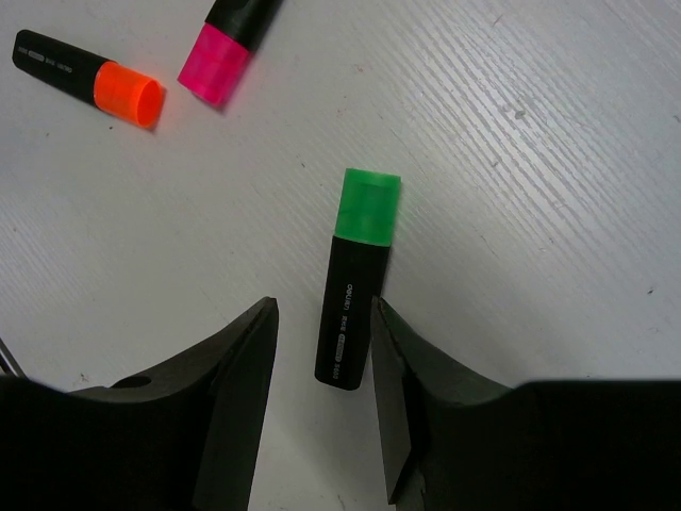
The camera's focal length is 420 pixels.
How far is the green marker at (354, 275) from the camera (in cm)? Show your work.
Actual size ≈ 10.4 cm
Opposite edges: (333, 385), (375, 172)
Size in pixels = sqrt((375 - 333)^2 + (385 - 172)^2) = 217 px
Distance = focal length * actual size / size in pixels = 420 * 10.4 / 217 = 20.1 cm
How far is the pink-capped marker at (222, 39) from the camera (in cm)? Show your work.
Actual size ≈ 2.6 cm
Opposite edges: (202, 29), (249, 54)
Size in pixels = sqrt((249 - 202)^2 + (54 - 29)^2) = 53 px
Distance = focal length * actual size / size in pixels = 420 * 2.6 / 53 = 20.6 cm
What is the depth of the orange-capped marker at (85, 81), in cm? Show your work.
Actual size ≈ 2.6 cm
Opposite edges: (78, 98), (97, 55)
Size in pixels = sqrt((97 - 78)^2 + (98 - 55)^2) = 47 px
Distance = focal length * actual size / size in pixels = 420 * 2.6 / 47 = 23.2 cm
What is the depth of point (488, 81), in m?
0.180
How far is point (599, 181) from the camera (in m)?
0.171
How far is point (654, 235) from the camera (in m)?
0.166
